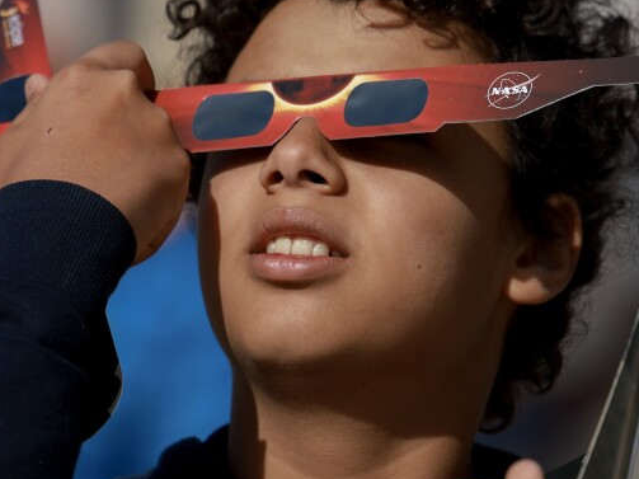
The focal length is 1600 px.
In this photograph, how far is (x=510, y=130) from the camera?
2112mm

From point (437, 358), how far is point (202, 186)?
1.24 ft

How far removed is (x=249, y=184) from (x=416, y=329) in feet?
0.88

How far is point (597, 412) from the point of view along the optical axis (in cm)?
576

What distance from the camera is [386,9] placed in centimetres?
207

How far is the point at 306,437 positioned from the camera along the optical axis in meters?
1.95

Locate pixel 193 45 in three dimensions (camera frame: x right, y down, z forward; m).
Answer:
(-0.20, -0.31, 2.53)

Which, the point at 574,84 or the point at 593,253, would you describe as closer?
the point at 574,84

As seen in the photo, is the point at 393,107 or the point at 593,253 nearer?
the point at 393,107

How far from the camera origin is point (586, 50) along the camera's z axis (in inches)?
89.7

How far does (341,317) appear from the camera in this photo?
72.8 inches

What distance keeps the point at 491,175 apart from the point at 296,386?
39 centimetres

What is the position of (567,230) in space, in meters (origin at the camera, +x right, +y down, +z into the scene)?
(0.34, -0.01, 2.21)

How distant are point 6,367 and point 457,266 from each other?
599 millimetres

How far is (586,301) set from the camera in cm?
244

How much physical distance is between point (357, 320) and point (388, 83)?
28 cm

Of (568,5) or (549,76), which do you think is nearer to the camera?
(549,76)

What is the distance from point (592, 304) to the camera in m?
2.58

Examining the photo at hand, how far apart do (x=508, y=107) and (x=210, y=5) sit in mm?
711

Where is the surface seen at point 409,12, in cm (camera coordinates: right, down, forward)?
(12, -30, 207)

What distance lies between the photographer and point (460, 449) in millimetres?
2063
